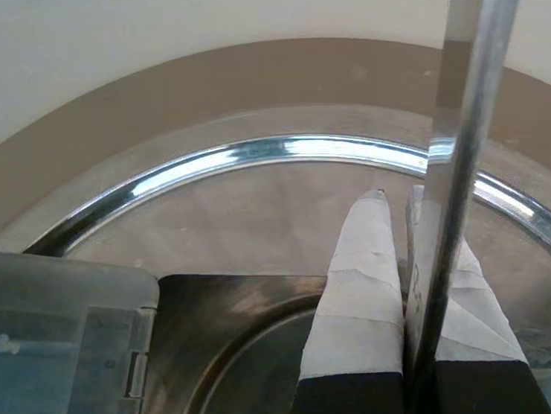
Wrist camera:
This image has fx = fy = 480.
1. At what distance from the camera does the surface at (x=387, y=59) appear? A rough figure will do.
16cm
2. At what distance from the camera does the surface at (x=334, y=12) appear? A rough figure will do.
19cm
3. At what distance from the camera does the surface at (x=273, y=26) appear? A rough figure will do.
19cm
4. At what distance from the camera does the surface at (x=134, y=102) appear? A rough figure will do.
19cm
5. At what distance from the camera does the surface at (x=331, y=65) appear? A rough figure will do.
17cm
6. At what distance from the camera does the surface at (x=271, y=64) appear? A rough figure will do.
17cm
